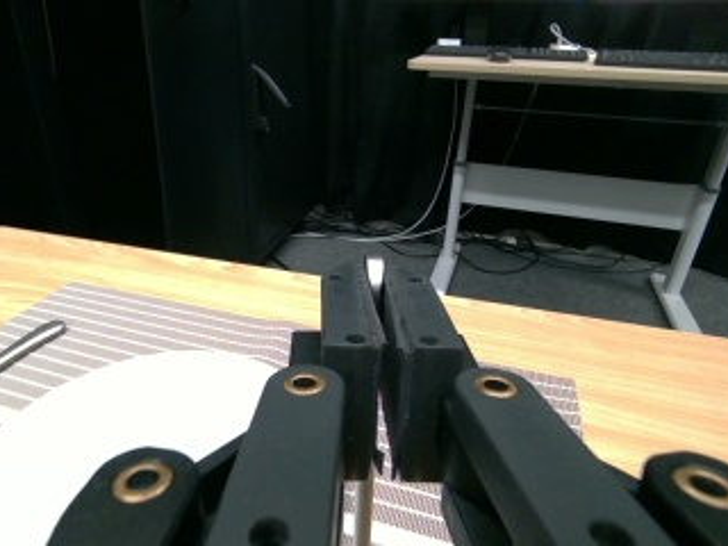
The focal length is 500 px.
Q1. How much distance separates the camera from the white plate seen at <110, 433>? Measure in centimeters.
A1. Depth: 28.9 centimeters.

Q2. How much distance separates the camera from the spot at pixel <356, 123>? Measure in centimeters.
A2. Depth: 199.9 centimeters.

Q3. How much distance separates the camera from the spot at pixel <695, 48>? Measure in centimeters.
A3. Depth: 151.3 centimeters.

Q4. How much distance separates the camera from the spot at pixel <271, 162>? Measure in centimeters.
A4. Depth: 164.0 centimeters.

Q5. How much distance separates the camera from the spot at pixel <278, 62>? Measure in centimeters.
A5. Depth: 156.2 centimeters.

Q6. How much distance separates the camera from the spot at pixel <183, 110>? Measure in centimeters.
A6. Depth: 136.6 centimeters.

